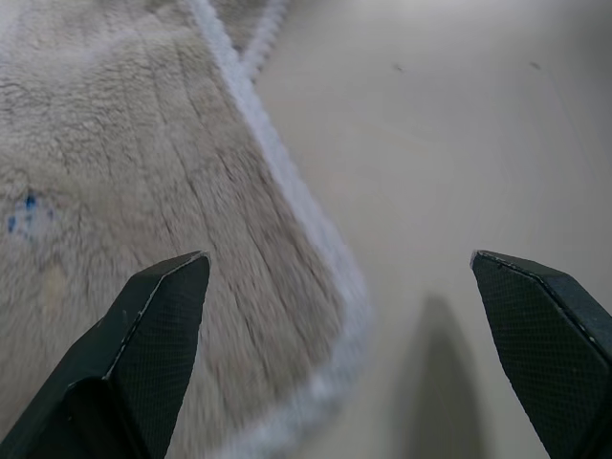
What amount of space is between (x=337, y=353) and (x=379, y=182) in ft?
0.201

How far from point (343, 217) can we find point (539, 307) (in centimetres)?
6.4

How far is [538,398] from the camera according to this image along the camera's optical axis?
0.072 meters

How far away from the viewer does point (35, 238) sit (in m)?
0.120

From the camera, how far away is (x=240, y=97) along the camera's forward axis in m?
0.158

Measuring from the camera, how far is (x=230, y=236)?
121mm

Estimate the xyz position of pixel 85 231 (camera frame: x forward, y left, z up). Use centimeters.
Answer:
(12.2, 7.1, 0.0)

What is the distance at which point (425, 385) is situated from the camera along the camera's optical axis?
0.099 metres

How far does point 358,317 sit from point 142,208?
79 millimetres

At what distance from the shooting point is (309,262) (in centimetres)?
11.5

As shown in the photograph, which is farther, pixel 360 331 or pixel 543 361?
pixel 360 331

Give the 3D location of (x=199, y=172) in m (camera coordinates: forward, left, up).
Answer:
(0.135, 0.038, 0.021)

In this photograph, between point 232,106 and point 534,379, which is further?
point 232,106

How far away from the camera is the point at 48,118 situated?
15.4 cm

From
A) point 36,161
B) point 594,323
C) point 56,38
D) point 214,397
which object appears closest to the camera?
point 594,323

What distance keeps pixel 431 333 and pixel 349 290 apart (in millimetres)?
26

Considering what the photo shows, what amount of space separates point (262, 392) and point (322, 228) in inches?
2.05

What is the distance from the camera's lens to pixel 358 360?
101 millimetres

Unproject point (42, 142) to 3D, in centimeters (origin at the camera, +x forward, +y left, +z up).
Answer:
(14.6, 10.3, 3.6)

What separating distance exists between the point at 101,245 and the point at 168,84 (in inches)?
3.21

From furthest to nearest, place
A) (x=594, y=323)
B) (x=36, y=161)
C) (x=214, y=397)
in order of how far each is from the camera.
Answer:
1. (x=36, y=161)
2. (x=214, y=397)
3. (x=594, y=323)

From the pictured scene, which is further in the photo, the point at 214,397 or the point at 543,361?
the point at 214,397

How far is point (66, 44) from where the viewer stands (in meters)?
0.188
